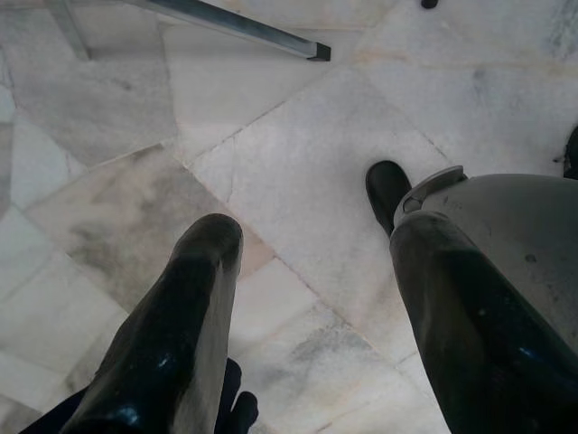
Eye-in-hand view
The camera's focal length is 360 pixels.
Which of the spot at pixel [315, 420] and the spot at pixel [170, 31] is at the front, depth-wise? the spot at pixel [170, 31]
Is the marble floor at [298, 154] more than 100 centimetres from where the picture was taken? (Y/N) N
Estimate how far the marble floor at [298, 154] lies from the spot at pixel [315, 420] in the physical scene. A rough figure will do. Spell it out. fifty-one centimetres
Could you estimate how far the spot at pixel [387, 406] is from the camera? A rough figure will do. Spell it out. sixty-seven centimetres
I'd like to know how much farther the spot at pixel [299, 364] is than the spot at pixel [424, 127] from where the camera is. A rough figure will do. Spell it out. ten centimetres
